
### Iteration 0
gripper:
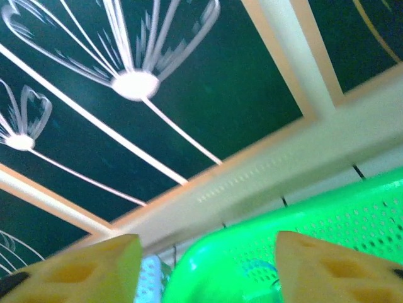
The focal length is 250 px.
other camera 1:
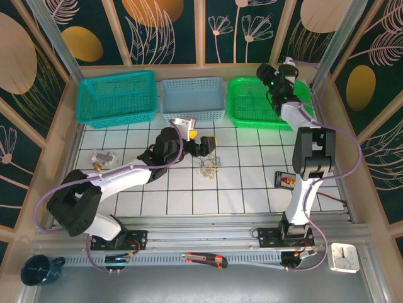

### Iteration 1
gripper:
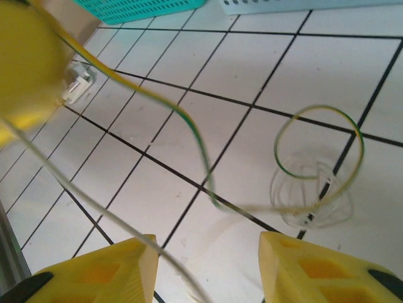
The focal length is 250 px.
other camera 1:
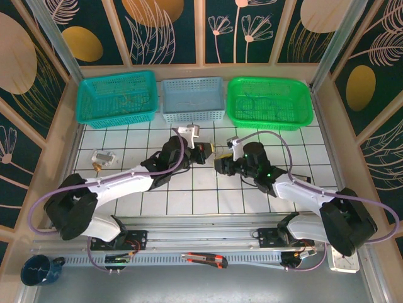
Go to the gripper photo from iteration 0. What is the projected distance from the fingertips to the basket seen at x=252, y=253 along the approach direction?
11.4 centimetres.
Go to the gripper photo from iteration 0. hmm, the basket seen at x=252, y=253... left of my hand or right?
Right.
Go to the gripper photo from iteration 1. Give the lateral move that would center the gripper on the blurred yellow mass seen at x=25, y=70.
3.8 centimetres left.
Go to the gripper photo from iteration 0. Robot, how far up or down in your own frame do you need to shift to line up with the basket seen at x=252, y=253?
13.2 centimetres down.
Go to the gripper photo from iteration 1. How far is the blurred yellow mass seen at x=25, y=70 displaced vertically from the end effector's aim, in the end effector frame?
6.5 centimetres up.
